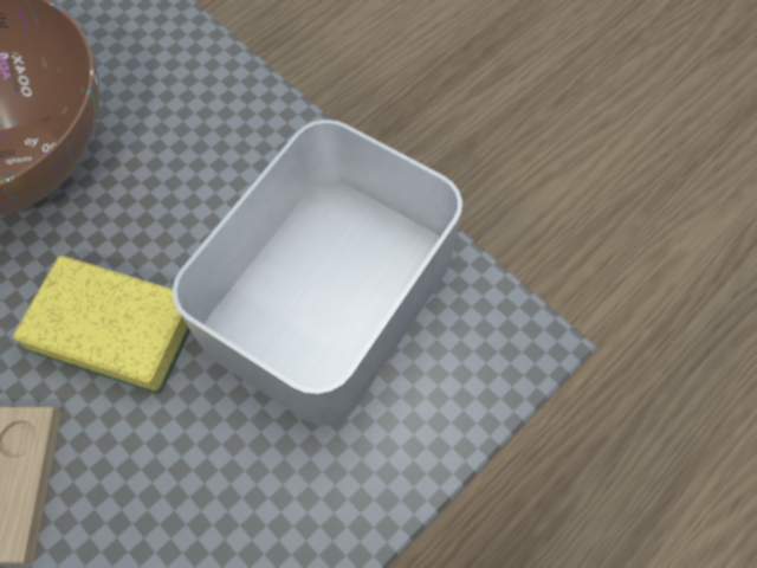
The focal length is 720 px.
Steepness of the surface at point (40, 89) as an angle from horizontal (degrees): 47
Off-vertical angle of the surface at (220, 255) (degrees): 0
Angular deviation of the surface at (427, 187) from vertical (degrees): 0
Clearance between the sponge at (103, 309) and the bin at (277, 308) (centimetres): 0.5
